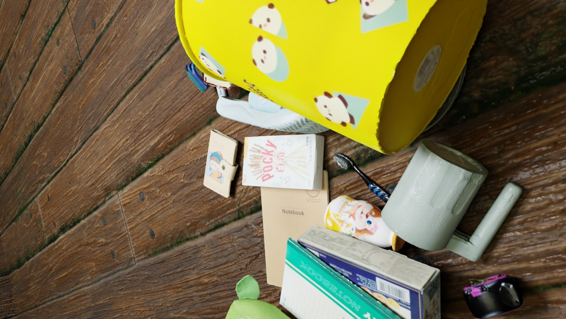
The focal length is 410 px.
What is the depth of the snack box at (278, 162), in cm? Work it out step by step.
Edges: (243, 162), (322, 162)
Actual size ≈ 13.0 cm
Apparent size = 322 - 243 = 79 px
Depth = focal length · actual size / apparent size = 410 · 13.0 / 79 = 67.5 cm
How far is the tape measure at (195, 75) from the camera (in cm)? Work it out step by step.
Edges: (186, 65), (207, 89)
Actual size ≈ 6.0 cm
Apparent size = √((207 - 186)² + (89 - 65)²) = 32 px
Depth = focal length · actual size / apparent size = 410 · 6.0 / 32 = 76.9 cm
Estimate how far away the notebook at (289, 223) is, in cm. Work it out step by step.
Edges: (275, 187), (281, 286)
Actual size ≈ 16.5 cm
Apparent size = √((281 - 275)² + (286 - 187)²) = 99 px
Depth = focal length · actual size / apparent size = 410 · 16.5 / 99 = 68.3 cm
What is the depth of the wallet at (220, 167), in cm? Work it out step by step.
Edges: (226, 134), (217, 193)
Actual size ≈ 11.4 cm
Apparent size = √((226 - 217)² + (193 - 134)²) = 60 px
Depth = focal length · actual size / apparent size = 410 · 11.4 / 60 = 77.9 cm
